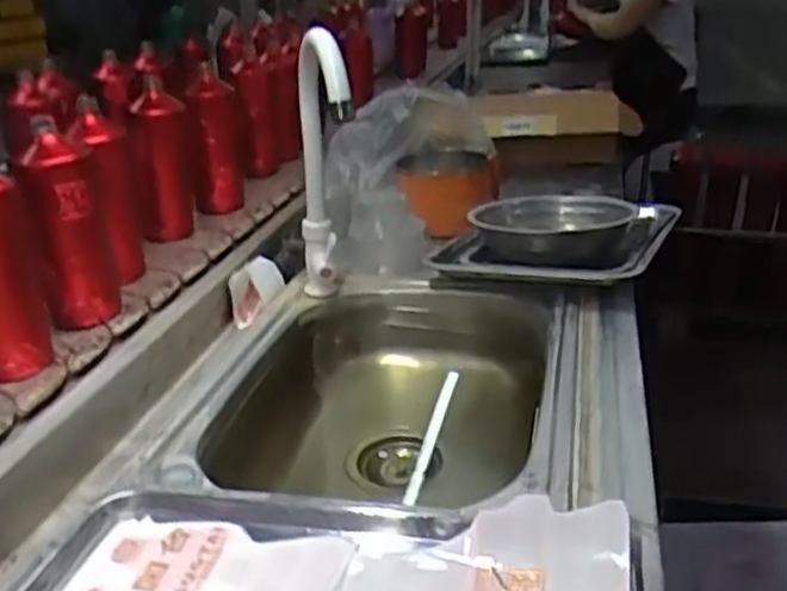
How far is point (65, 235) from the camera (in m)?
0.78
